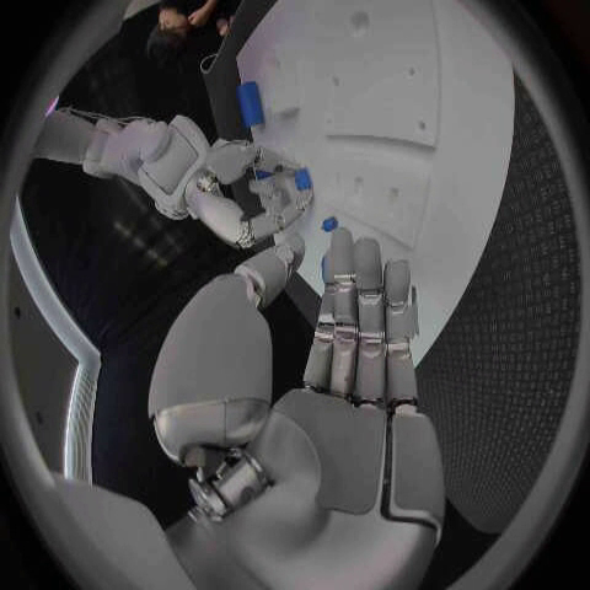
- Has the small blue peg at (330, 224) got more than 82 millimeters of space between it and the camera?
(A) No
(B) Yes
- B
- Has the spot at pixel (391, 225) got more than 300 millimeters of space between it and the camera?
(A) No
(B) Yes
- A
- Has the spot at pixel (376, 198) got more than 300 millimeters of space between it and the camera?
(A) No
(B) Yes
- A
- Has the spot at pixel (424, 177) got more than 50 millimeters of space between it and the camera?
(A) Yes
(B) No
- A
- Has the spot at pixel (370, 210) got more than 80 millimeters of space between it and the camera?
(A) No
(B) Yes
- B
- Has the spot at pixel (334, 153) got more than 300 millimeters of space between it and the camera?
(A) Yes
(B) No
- B
